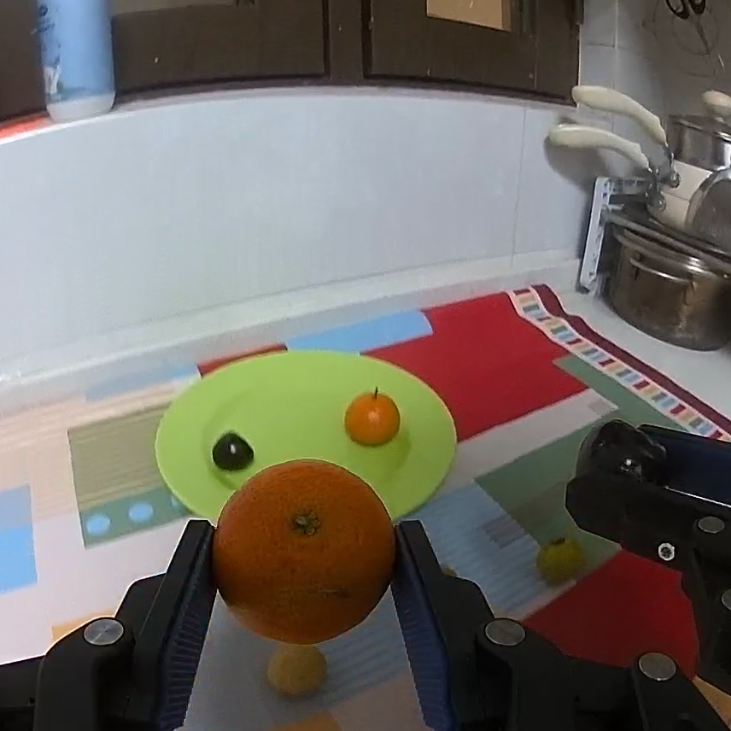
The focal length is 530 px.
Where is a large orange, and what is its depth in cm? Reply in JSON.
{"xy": [307, 535], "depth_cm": 9.7}
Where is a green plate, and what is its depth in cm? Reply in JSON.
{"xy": [288, 400], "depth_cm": 43.4}
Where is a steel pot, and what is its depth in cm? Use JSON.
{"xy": [667, 292], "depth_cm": 49.8}
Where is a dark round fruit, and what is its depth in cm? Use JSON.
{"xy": [230, 454], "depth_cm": 35.7}
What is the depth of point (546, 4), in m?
0.487
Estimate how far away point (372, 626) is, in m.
0.266
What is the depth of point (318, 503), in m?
0.102
